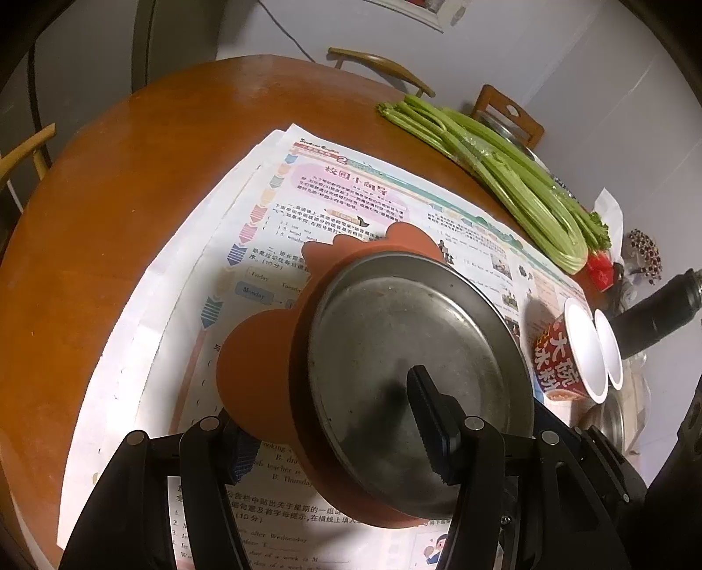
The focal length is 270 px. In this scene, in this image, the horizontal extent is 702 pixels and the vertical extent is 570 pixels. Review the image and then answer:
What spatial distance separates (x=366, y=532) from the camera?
0.106 m

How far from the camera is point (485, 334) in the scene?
0.508 ft

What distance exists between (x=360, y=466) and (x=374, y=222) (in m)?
0.176

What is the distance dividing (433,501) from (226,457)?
8.9 centimetres

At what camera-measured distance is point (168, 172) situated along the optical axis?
16.4 cm

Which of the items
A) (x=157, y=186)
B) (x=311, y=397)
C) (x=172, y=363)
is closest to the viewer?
(x=311, y=397)

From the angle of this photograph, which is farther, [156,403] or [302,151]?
[302,151]

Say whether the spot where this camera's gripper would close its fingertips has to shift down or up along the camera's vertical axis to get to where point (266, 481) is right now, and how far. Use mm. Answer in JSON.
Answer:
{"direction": "down", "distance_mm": 53}

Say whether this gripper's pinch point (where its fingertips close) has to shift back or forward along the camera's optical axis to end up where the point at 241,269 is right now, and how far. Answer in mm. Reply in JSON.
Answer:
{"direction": "forward", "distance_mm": 20}

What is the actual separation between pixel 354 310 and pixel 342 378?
32 millimetres

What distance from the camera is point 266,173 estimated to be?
19.6cm

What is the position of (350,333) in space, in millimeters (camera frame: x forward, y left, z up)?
(120, -2, -15)

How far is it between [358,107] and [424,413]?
41.1 cm

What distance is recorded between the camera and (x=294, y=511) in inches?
4.01

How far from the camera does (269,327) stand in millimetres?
94

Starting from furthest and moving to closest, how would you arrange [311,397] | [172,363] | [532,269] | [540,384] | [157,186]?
[532,269], [540,384], [157,186], [172,363], [311,397]

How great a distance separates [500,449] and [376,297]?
0.297ft

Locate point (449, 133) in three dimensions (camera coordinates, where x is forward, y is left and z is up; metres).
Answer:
(0.322, -0.152, 0.245)

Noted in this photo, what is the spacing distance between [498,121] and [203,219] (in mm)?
1327

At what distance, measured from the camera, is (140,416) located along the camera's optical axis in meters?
0.095

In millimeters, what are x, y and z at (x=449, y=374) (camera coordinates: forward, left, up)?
(140, -58, -42)

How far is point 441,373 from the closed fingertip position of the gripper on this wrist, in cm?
5.3

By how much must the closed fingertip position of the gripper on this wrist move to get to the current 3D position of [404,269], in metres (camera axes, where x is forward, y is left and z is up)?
(0.009, -0.031, 0.051)

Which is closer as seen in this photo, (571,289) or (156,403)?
(156,403)

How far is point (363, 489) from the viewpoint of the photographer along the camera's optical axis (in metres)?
0.076

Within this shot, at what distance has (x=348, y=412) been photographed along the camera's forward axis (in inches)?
4.13

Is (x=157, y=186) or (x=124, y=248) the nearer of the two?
(x=124, y=248)
